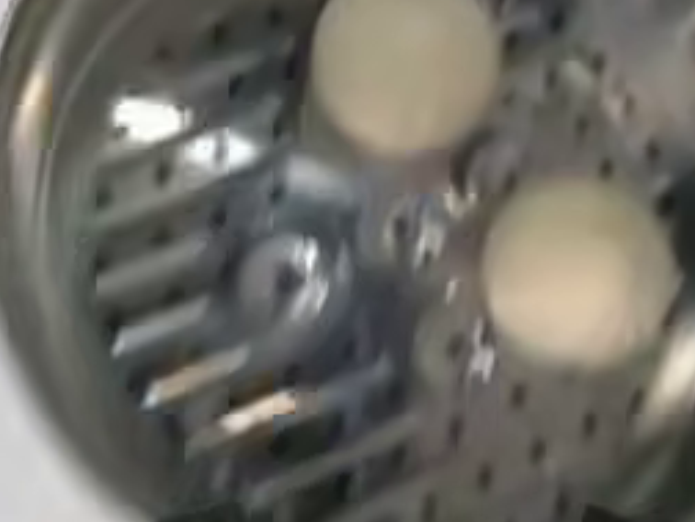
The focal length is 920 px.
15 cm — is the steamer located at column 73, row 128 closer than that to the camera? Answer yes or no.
no
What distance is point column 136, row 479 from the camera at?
32.1 cm
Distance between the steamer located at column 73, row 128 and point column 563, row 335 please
20.3 cm
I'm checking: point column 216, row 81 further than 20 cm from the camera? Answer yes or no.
yes
